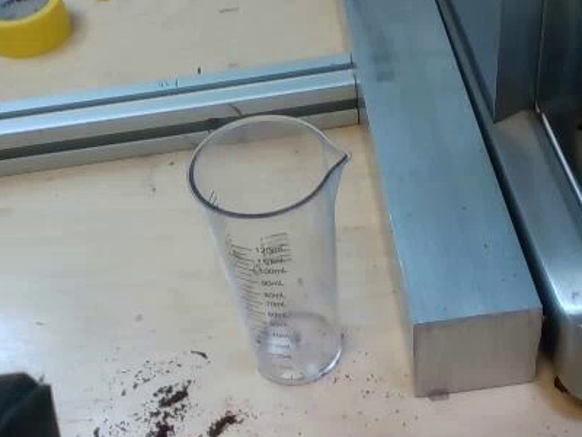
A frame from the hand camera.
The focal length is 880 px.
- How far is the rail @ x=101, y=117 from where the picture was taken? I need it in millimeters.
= 494
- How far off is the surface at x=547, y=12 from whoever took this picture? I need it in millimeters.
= 374
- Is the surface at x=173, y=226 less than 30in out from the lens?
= Yes.
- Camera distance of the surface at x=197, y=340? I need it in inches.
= 16.1
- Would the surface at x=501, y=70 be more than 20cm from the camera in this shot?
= Yes.
